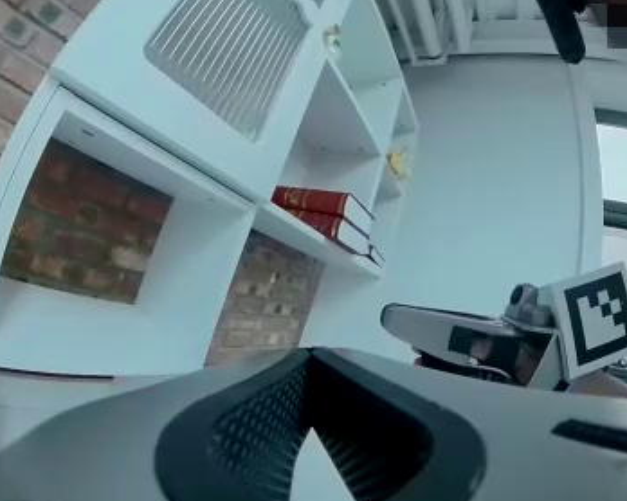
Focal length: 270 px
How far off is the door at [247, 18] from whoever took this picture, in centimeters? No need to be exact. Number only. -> 28
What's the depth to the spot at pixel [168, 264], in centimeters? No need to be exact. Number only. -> 45
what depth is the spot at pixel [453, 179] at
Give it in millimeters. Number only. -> 1192
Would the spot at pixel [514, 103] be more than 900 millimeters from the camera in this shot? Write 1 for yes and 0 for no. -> 1
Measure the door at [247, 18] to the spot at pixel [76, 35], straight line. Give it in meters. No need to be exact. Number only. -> 0.22
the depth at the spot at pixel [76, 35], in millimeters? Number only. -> 140
